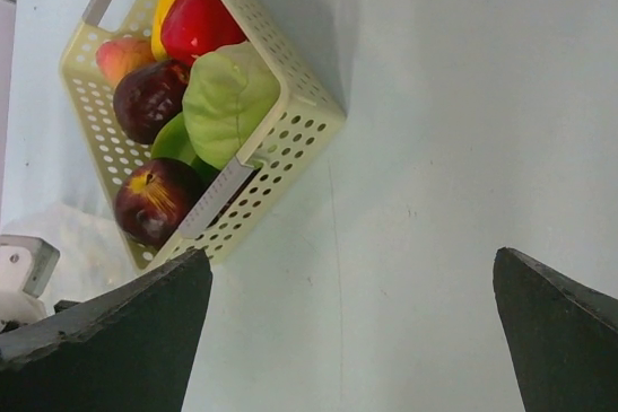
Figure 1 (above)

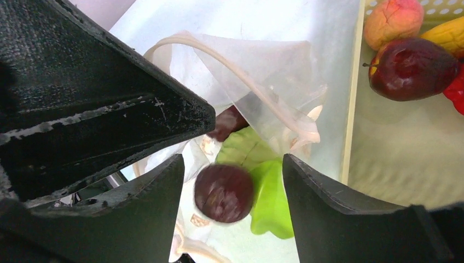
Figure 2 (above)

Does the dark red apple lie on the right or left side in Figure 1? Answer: Left
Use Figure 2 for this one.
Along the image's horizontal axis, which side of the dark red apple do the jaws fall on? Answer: Left
